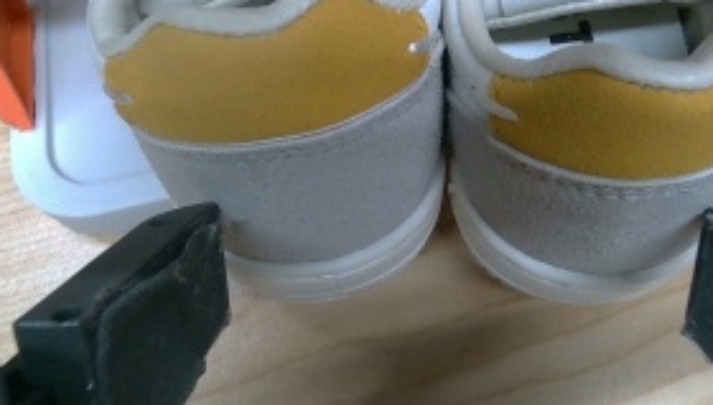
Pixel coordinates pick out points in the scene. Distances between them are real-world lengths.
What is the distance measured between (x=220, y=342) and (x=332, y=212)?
0.07 m

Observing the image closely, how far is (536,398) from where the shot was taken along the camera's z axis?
0.13m

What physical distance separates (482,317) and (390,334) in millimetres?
24

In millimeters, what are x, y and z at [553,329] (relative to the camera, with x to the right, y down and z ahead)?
(50, 32, 135)

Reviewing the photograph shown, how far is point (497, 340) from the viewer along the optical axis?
0.444ft

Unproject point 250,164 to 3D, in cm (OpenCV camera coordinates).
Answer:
(-1.5, -0.6, 8.2)

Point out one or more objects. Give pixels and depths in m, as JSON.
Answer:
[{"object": "white tray", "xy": [57, 149], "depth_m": 0.153}]

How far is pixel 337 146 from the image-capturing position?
8.2 cm

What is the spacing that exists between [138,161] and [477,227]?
9.4cm

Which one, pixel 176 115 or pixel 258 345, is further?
pixel 258 345

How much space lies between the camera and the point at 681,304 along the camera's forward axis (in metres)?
0.14

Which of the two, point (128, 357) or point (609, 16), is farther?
point (609, 16)

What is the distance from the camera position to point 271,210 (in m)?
0.09

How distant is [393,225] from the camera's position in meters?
0.10

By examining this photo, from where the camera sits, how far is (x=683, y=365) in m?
0.13

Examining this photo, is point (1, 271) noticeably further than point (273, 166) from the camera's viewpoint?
Yes

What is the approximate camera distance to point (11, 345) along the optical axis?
0.470 ft
